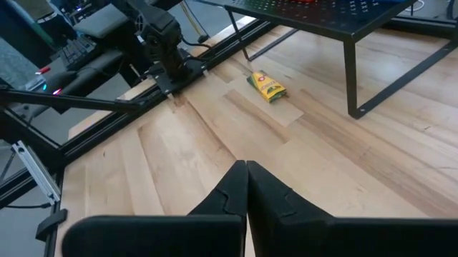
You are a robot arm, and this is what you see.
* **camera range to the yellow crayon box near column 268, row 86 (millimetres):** 438
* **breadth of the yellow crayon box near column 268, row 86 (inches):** 1.5
